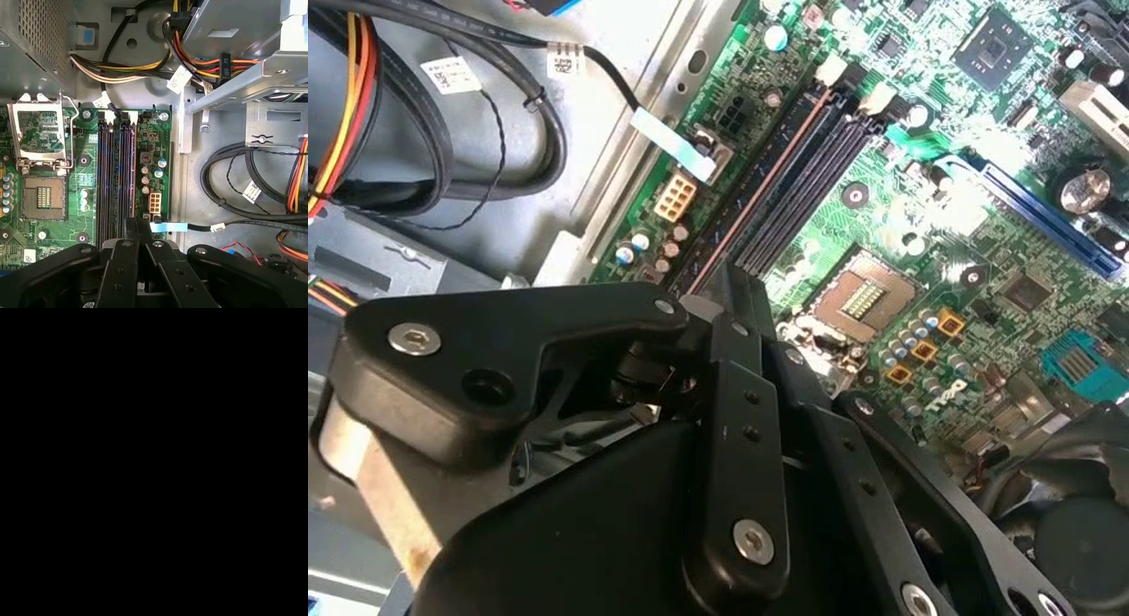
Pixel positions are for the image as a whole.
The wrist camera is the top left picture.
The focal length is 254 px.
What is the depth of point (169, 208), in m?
0.249
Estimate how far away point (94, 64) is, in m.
0.225
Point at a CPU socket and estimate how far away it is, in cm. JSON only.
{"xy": [44, 192], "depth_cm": 24.0}
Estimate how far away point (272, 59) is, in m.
0.098
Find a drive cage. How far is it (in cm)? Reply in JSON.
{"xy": [253, 55], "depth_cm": 21.4}
